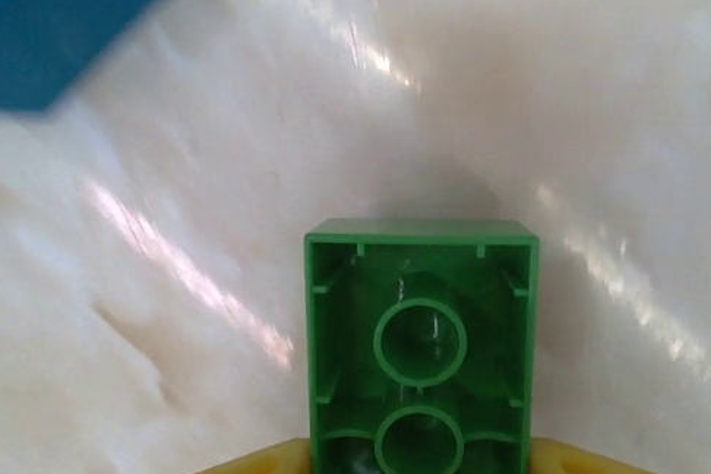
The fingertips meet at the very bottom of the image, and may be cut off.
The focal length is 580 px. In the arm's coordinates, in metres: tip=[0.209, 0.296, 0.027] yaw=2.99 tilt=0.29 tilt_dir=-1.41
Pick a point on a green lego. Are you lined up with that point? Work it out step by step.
Green lego: at (417, 362)
Spot straight below the gripper: (419, 468)
Offset right in the image: about 0.000 m
Offset up in the image: about 0.019 m
Image right, in the arm's axes = (cos(yaw), sin(yaw)) = (cos(2.99), sin(2.99)) = (-0.989, 0.151)
Image up, in the arm's axes = (-sin(yaw), cos(yaw)) = (-0.151, -0.989)
Move = offset right * image right + offset up * image up = 0.000 * (-0.989, 0.151) + 0.019 * (-0.151, -0.989) = (-0.003, -0.019) m
New position = tip + move = (0.209, 0.296) + (-0.003, -0.019) = (0.206, 0.277) m
Distance to move = sqrt((-0.003)^2 + (-0.019)^2) = 0.019 m
Lined up (within 0.02 m)? 0.019 < 0.02, so yes
